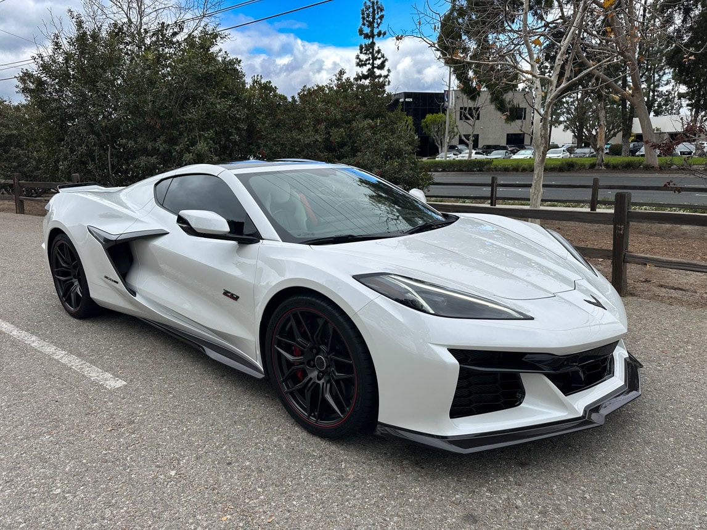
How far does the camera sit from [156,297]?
362 centimetres

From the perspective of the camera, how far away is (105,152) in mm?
10984

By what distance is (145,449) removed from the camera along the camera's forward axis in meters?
2.62

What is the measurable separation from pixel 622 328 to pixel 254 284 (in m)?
1.88

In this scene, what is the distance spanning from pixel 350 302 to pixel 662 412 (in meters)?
1.90

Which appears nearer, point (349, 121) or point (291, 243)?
point (291, 243)

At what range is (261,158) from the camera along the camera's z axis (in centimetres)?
1050

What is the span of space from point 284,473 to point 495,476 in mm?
949

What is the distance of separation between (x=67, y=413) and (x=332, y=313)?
1.71m

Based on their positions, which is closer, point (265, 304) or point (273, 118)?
point (265, 304)

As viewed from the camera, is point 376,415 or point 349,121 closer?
point 376,415

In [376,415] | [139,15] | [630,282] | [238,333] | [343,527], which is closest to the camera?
[343,527]

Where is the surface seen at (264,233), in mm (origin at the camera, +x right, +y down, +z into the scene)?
(-500, -175, 3002)

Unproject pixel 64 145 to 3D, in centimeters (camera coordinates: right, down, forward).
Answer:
(-610, -252, 1124)

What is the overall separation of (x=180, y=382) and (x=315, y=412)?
45.0 inches

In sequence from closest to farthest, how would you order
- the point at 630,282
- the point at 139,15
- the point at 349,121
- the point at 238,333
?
the point at 238,333 → the point at 630,282 → the point at 349,121 → the point at 139,15

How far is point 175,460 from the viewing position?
99.3 inches

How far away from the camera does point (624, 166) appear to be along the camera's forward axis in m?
31.0

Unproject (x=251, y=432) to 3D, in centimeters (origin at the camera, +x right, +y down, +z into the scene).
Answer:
(-53, 88, 278)

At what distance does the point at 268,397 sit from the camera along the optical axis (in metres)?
3.17

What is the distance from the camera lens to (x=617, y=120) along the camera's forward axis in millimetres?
45875

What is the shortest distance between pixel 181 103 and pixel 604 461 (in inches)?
373

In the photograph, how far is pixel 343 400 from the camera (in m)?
2.55
